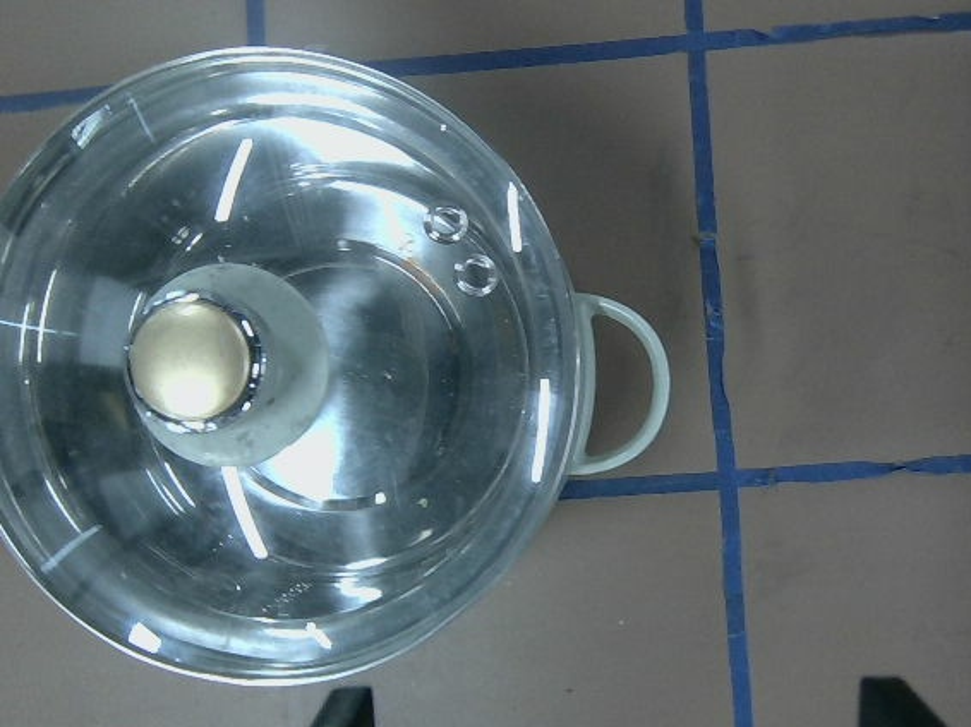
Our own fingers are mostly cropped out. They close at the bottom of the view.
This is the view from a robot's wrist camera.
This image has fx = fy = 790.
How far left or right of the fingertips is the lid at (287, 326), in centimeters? 10.2 left
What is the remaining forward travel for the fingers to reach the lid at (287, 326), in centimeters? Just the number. 11.5
